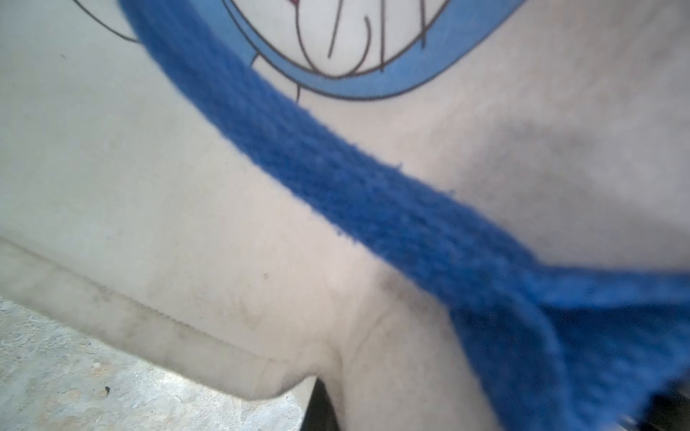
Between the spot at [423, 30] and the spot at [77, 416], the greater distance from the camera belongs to the spot at [77, 416].
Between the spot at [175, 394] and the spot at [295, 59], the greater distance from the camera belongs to the spot at [175, 394].
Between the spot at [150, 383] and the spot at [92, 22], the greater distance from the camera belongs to the spot at [150, 383].
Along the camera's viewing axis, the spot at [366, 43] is 7.3 cm out.
